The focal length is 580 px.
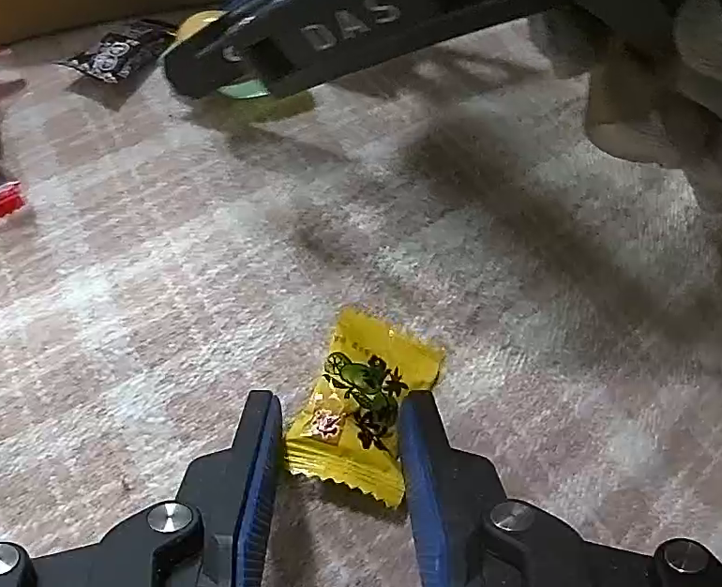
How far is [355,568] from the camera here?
116 mm

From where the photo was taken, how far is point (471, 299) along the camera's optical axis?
15.5 centimetres

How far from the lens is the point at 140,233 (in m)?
0.156

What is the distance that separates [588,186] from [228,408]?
136 millimetres

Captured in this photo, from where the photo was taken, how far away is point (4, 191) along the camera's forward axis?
14.7 centimetres

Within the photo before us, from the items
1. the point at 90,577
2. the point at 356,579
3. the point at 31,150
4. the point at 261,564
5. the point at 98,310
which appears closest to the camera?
the point at 90,577

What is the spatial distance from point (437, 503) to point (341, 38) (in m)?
0.081

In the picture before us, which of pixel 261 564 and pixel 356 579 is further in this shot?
pixel 356 579

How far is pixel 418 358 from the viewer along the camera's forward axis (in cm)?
14.1

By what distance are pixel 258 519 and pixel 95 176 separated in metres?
0.126

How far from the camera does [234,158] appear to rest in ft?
0.572

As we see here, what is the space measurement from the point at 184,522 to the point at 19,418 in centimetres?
7.3

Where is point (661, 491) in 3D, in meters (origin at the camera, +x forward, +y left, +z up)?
(0.131, -0.079, -0.053)

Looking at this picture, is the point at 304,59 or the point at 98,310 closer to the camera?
the point at 304,59

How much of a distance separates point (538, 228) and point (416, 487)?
10.0 cm

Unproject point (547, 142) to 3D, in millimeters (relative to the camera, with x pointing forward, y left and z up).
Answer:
(193, -66, 53)

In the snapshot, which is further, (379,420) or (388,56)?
(379,420)

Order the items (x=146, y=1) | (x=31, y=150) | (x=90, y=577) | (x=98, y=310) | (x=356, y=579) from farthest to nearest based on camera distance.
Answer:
1. (x=146, y=1)
2. (x=31, y=150)
3. (x=98, y=310)
4. (x=356, y=579)
5. (x=90, y=577)

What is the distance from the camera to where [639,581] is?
0.070m

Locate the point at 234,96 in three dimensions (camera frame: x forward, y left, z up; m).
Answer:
(0.185, 0.043, 0.067)

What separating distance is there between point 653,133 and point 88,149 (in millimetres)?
169

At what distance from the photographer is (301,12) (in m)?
0.093

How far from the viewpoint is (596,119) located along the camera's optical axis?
0.461 ft
